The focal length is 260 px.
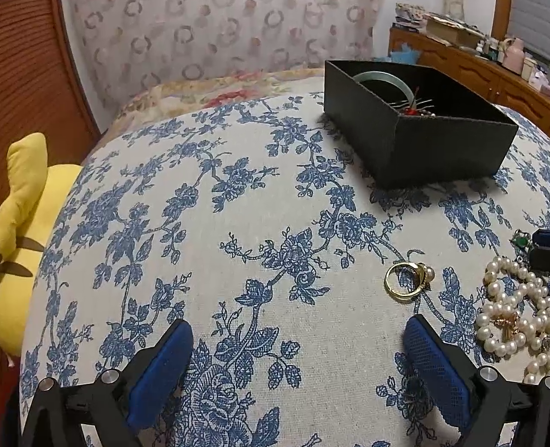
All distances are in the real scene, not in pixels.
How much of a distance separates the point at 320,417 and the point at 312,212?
0.372ft

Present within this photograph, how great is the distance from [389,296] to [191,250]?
4.40 inches

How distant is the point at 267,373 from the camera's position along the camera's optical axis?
101 millimetres

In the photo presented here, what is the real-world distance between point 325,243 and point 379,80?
0.18m

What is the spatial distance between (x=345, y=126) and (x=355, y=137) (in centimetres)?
1.9

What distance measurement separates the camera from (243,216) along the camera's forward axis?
0.16 m

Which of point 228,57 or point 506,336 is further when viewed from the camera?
point 228,57

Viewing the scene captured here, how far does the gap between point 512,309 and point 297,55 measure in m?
2.14

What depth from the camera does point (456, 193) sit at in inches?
6.41

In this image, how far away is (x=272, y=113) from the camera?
0.834ft

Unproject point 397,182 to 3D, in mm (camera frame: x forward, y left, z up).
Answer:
(163, -81, 29)

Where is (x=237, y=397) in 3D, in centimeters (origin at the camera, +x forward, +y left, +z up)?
(9.5, 1.8, -7.3)

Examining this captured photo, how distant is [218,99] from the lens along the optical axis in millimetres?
1037

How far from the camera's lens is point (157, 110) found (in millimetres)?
974

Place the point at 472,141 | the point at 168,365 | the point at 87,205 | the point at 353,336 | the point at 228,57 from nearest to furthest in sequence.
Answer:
the point at 168,365 < the point at 353,336 < the point at 472,141 < the point at 87,205 < the point at 228,57

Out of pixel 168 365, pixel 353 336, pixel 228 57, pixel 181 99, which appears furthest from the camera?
pixel 228 57

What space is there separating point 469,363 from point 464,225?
112 millimetres

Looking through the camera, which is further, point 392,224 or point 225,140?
point 225,140

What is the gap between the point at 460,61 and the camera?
109.9cm

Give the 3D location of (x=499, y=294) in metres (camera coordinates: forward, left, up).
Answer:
(0.104, -0.124, -0.037)

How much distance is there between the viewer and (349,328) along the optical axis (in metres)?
0.11

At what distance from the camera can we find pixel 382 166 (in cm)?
15.9

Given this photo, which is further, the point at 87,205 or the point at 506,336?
the point at 87,205
